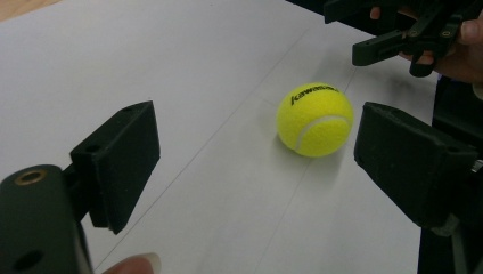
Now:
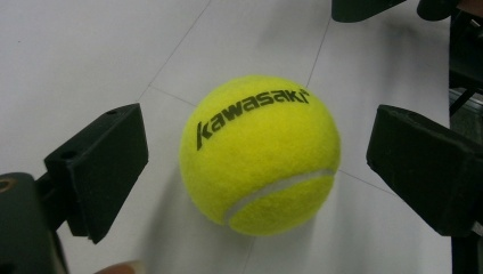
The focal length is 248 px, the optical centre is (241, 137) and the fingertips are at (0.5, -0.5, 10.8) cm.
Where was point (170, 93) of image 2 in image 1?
[261, 97]
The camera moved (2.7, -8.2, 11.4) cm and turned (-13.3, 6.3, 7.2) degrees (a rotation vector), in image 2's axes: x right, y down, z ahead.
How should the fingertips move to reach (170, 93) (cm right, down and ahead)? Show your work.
Same point in image 1: (261, 97)
Lens distortion: small
Corrected for the turn = (261, 97) rotated by (13.3, -6.3, -7.2) degrees = (225, 34)
Disparity in y = 34 − 93 = -59 px
Pixels from centre = 34 − 137 = -103 px
Depth = (focal length × move down − pixels from centre × move ahead) / disparity = (248 × (-8.2) − (-103) × 11.4) / (-59) = (-2033.6 − (-1174.2)) / (-59) = -859.4 / (-59) = 14.6 cm
Right of the camera = (x − centre x) × depth / focal length = (170 − 241) × 14.6 / 248 = -4.2 cm
Down from the camera = (y − centre y) × depth / focal length = (93 − 137) × 14.6 / 248 = -2.6 cm
From the fingertips = (right, down, depth) − fingertips = (-4.2, -2.6, 14.6) − (0.5, -0.5, 10.8) = (-4.7, -2.1, 3.8) cm
Between the fingers? no
